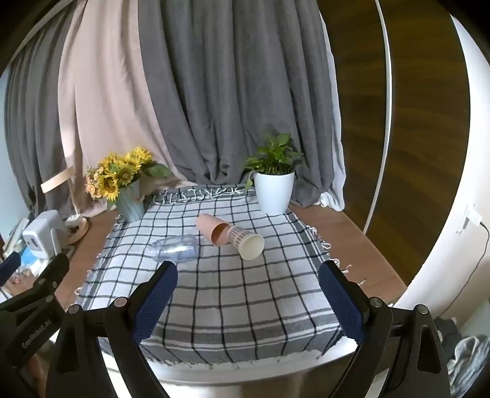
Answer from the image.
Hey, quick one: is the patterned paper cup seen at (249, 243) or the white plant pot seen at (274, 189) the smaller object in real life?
patterned paper cup
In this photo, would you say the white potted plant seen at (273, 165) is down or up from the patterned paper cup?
up
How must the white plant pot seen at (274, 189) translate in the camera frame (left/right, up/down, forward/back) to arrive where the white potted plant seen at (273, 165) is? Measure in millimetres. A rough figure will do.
left: 4, up: 82, forward: 1
